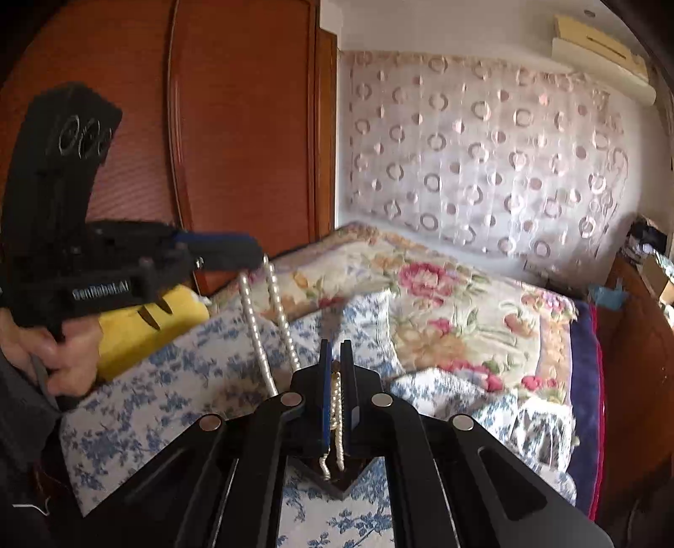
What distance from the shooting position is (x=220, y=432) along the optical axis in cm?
6.3

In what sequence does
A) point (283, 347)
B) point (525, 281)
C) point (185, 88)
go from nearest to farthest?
point (283, 347) < point (185, 88) < point (525, 281)

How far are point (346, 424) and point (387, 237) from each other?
4.527ft

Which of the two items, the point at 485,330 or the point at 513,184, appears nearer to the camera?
the point at 485,330

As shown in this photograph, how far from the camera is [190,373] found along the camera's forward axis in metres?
0.349

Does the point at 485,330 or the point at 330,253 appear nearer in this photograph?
the point at 485,330

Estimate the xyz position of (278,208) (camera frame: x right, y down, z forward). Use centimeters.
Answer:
(-27.2, -36.1, 117.0)

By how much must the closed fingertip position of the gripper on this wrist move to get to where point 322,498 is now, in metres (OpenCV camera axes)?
(-0.015, 0.195, 0.081)

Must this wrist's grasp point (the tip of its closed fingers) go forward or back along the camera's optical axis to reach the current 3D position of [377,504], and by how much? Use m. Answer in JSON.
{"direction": "forward", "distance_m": 0.073}

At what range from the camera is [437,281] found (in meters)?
1.089

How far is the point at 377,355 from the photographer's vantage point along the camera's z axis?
69.2 centimetres

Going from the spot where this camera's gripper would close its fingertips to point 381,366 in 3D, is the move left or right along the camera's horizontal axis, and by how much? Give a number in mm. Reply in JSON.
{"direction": "right", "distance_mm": 119}

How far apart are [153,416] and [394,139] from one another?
84.37 inches

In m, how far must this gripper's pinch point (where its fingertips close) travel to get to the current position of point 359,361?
0.570

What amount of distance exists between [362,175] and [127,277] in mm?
2257

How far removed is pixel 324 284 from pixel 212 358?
680 mm

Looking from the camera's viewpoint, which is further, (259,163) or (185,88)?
(259,163)

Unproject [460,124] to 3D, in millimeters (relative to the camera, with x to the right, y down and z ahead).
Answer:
(888, -1133, 1434)

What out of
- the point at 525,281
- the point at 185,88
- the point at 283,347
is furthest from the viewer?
the point at 525,281

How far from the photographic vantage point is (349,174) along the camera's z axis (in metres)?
2.173

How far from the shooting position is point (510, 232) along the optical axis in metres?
1.570

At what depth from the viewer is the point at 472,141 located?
4.744 feet

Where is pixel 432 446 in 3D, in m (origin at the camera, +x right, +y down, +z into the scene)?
(0.030, 0.050, 0.065)

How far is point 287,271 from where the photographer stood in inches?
39.78

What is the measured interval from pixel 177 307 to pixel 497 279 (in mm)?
1315

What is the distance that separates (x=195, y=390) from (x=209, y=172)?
79.2 cm

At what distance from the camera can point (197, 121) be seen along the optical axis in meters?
0.676
